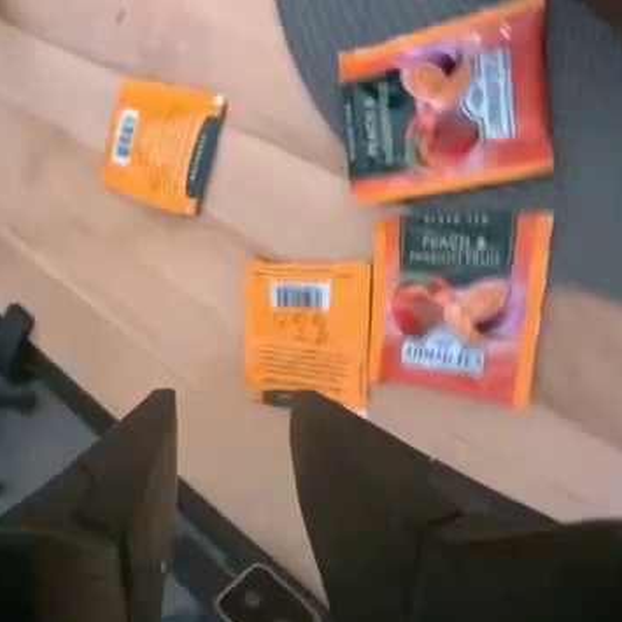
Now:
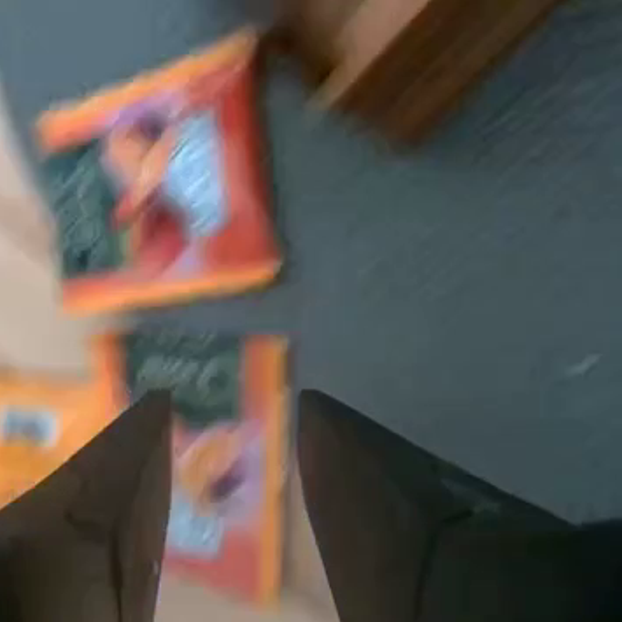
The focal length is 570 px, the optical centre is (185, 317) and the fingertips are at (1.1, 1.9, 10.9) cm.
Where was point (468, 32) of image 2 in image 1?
out of view
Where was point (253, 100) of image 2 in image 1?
[543, 42]
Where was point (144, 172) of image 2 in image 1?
[439, 96]
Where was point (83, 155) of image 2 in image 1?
[374, 85]
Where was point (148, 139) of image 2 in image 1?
[443, 71]
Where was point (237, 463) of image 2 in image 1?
[501, 308]
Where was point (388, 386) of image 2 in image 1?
out of view
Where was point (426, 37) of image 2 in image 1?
out of view
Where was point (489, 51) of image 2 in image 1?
out of view
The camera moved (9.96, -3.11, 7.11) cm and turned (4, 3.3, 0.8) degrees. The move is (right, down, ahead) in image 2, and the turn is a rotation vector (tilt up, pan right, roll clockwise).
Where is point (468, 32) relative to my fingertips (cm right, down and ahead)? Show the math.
Same point in image 1: out of view, so can't triangulate
Depth ≈ 9.7 cm
Right of the camera = (x − centre x) × depth ÷ focal length = (468 − 185) × 9.7 ÷ 570 = 4.8 cm
Down from the camera = (y − centre y) × depth ÷ focal length = (32 − 317) × 9.7 ÷ 570 = -4.8 cm
Offset = (right, down, depth) − fingertips = (4.8, -4.8, 9.7) − (1.1, 1.9, 10.9) = (3.7, -6.7, -1.2) cm
Between the fingers? no
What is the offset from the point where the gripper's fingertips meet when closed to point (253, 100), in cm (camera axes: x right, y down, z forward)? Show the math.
Same point in image 1: (543, 42)
Lens distortion: small
Corrected for the turn = (543, 42) rotated by (-4, -3.3, -0.8) degrees = (486, 93)
Disparity in x = 486 − 253 = 233 px
Pixels from centre = 486 − 185 = 301 px
Depth = (focal length × move right − pixels from centre × move ahead) ÷ disparity = (570 × 9.96 − 301 × 7.11) ÷ 233 = (5677.2 − 2140.11) ÷ 233 = 3537.09 ÷ 233 = 15.2 cm
Right of the camera = (x − centre x) × depth ÷ focal length = (253 − 185) × 15.2 ÷ 570 = 1.8 cm
Down from the camera = (y − centre y) × depth ÷ focal length = (100 − 317) × 15.2 ÷ 570 = -5.8 cm
Offset = (right, down, depth) − fingertips = (1.8, -5.8, 15.2) − (1.1, 1.9, 10.9) = (0.7, -7.7, 4.3) cm
Between the fingers? no
